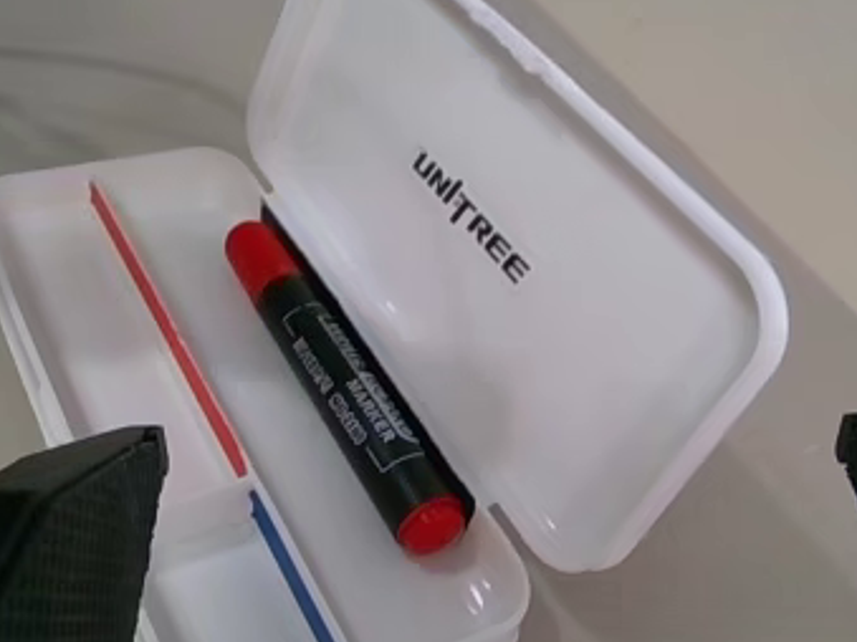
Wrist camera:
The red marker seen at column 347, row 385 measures 1.9 cm across.
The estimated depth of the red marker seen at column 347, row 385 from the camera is 27.0 cm.
